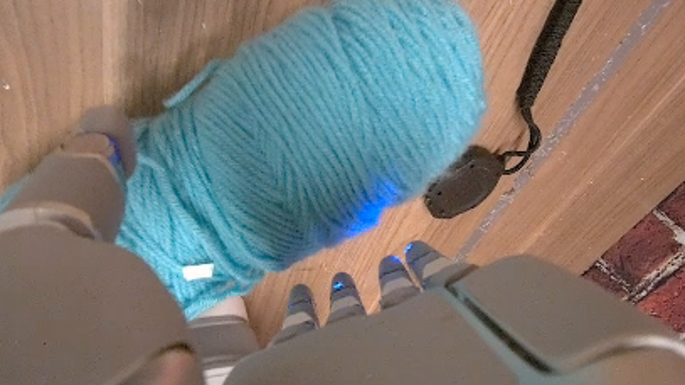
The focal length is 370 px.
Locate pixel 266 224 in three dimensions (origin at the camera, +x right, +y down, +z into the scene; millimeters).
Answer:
(-36, 14, 170)

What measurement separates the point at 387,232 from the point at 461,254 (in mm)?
118

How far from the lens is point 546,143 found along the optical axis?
1.194 ft

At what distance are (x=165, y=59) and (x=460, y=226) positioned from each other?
0.311m

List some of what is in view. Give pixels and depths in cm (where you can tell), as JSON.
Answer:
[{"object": "yarn", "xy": [303, 135], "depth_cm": 16.2}, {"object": "dark cord", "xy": [541, 68]}]

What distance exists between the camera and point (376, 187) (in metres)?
0.176

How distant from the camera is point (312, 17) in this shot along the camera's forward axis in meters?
0.172

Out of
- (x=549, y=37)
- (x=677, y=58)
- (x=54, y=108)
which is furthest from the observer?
(x=677, y=58)

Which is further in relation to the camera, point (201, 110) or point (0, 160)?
point (0, 160)

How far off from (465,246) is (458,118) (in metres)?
0.281

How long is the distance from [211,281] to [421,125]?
0.413 feet

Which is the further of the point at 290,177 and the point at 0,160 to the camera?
the point at 0,160

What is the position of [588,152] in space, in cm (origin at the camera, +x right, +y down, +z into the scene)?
(23.9, -3.4, 39.5)

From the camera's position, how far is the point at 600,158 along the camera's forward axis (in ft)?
1.343

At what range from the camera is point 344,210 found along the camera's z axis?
6.95 inches

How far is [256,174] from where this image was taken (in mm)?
164

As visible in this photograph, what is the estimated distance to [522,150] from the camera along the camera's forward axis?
35.5 centimetres

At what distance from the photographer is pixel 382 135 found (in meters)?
0.168
